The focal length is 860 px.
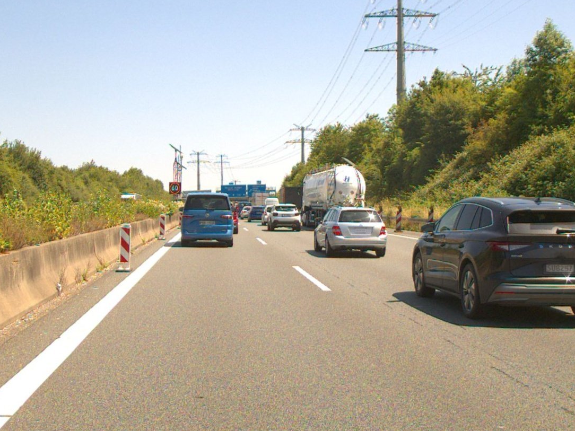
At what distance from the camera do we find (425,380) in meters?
7.52

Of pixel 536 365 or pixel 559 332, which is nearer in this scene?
pixel 536 365

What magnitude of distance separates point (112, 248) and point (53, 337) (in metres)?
12.9

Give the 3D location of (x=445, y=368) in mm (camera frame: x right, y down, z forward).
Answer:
(1473, 1357, 8077)

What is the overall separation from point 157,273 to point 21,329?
8.42 m

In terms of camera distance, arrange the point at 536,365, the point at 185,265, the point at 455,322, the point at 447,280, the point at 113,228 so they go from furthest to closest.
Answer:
the point at 113,228 > the point at 185,265 > the point at 447,280 > the point at 455,322 > the point at 536,365

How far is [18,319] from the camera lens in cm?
1079

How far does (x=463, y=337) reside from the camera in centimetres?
993

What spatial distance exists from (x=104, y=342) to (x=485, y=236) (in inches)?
198

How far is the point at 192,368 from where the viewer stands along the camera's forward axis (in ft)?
26.1

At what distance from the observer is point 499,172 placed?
54801 millimetres

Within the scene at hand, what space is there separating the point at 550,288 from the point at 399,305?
2.88 metres

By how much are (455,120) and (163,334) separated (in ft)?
222

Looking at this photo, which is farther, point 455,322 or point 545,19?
point 545,19

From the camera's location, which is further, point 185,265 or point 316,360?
point 185,265

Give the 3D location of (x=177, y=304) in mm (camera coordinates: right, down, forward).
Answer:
(-1635, 1267, 12707)

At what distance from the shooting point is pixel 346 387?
23.8 ft

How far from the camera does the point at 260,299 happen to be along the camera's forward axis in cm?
1361

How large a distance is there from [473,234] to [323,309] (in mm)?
2359

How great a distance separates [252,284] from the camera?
16314 mm

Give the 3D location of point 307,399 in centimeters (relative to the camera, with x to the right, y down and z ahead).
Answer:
(16, 138, 677)

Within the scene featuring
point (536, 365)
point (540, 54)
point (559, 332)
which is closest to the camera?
point (536, 365)

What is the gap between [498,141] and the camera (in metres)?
65.2
